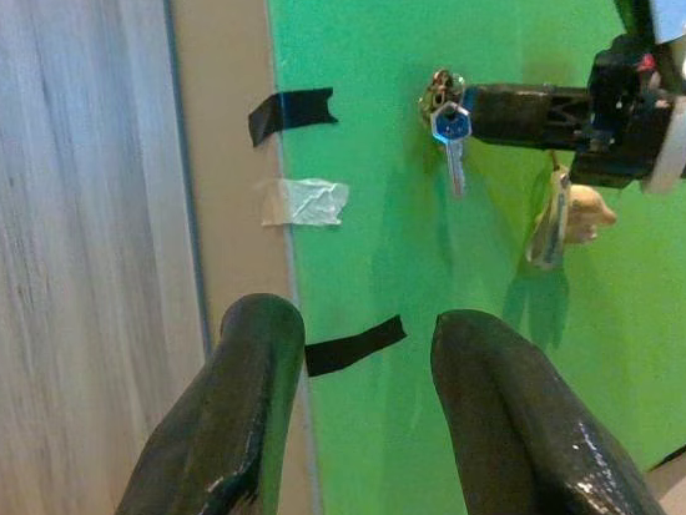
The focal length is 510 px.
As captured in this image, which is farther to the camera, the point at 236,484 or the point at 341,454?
the point at 341,454

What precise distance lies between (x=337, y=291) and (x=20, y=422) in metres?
0.24

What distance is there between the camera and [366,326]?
0.23m

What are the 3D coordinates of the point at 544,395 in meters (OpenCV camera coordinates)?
(0.027, 0.018, 0.066)

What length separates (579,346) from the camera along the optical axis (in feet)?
1.01

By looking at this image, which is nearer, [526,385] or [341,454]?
[526,385]

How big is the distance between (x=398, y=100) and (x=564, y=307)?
0.526 ft

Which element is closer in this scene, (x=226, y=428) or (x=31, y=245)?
(x=226, y=428)

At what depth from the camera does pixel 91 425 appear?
12.94 inches

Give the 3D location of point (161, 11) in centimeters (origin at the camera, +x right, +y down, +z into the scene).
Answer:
(-11.9, -16.1, 32.8)

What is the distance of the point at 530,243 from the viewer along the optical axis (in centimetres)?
27.7

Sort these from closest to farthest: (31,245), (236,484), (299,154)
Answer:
1. (236,484)
2. (299,154)
3. (31,245)

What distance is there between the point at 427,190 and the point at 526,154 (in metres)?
0.07

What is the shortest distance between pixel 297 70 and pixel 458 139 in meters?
0.08

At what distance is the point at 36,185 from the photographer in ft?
0.99

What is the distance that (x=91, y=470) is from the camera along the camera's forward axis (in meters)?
0.33

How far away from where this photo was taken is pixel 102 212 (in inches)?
12.61

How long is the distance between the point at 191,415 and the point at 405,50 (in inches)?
8.01

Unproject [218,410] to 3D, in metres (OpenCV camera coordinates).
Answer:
(-0.016, 0.020, 0.063)

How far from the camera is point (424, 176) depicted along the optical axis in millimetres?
237

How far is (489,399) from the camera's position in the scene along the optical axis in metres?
0.07

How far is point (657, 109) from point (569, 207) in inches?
3.41

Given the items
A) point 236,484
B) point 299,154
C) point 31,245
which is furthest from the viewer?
point 31,245
